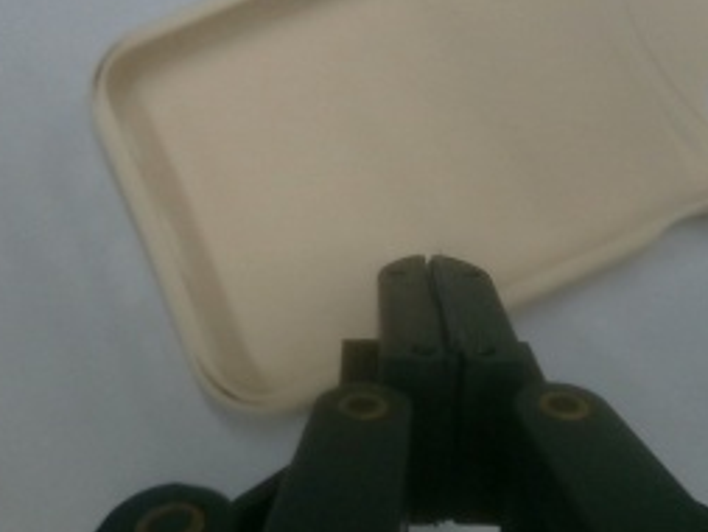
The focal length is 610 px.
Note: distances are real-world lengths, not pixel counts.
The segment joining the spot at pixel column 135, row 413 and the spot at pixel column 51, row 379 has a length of 1.8 cm.
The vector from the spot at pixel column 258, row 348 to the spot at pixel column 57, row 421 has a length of 4.4 cm.
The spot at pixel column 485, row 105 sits 13.2 cm from the camera.
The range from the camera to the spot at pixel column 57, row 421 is 12.2 cm.
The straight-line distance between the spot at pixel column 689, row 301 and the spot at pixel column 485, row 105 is 6.0 cm.
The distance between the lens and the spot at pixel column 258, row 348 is 11.7 cm.
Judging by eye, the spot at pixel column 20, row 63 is 13.5 cm from the camera.
